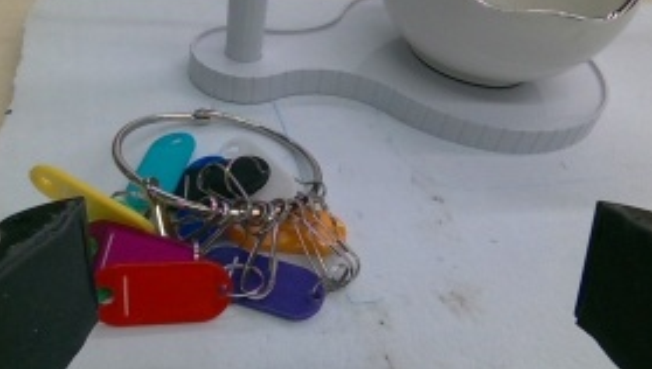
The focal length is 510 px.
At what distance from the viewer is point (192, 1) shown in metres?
0.339

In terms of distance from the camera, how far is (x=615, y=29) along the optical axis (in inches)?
10.01

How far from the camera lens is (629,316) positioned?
0.085m

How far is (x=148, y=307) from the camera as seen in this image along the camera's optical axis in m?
0.165

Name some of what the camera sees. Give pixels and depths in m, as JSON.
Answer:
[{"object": "key tags", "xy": [199, 227], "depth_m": 0.184}]

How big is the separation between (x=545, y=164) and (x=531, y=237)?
59 mm

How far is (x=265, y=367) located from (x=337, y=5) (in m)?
0.262

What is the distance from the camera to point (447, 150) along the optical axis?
0.269 m

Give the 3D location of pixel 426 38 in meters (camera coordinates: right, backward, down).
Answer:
(0.052, -0.271, -0.076)

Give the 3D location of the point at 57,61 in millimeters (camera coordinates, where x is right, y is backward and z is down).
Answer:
(-146, -264, -67)

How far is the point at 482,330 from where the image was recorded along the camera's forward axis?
19.3 cm

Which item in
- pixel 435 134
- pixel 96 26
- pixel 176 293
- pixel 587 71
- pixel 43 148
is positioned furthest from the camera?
pixel 587 71

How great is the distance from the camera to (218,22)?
0.324m

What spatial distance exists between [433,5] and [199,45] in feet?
0.407

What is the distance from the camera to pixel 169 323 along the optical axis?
0.169 m

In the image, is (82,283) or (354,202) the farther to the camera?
(354,202)

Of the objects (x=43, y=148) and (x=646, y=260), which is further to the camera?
(x=43, y=148)

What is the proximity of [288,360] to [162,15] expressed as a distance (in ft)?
0.796
